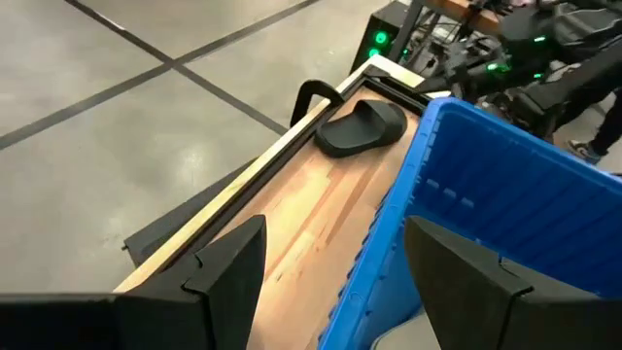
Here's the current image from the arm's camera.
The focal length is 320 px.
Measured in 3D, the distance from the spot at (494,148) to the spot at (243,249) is 47 cm.
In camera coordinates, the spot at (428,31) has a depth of 261 cm.
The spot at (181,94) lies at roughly 194 cm from the camera.
